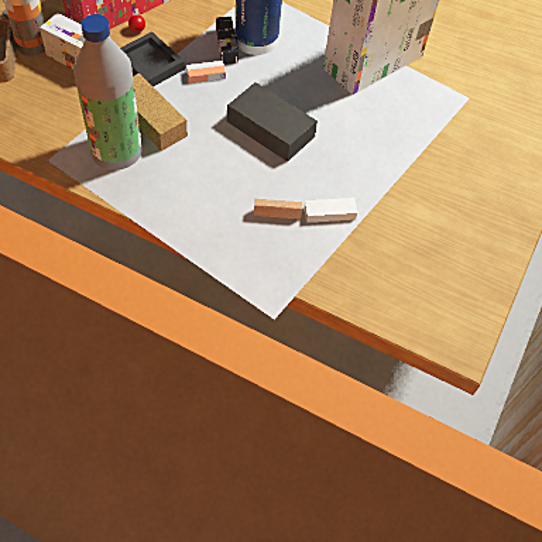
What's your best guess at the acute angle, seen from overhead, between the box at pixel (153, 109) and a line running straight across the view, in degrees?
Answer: 50
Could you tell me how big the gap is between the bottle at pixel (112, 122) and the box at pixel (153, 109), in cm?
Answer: 1.2
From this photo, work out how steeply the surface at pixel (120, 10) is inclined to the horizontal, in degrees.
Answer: 90
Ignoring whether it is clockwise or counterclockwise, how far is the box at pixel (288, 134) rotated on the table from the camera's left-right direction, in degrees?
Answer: 40
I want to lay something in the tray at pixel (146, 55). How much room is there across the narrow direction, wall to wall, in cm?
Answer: 4.7
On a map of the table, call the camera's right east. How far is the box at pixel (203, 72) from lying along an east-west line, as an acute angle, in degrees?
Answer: 12
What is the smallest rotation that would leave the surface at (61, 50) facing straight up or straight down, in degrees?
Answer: 90
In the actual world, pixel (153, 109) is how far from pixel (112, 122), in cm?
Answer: 10.2
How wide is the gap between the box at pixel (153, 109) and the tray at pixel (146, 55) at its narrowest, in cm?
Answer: 0.8
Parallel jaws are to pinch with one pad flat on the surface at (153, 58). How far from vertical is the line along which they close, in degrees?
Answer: 0
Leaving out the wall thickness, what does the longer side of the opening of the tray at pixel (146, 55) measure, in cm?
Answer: 6.1
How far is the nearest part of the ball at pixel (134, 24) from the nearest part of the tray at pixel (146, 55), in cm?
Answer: 1.8
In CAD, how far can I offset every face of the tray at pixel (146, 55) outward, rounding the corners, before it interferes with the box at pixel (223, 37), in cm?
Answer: 5.4
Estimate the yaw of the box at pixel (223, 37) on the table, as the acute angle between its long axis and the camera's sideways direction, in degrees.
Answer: 81
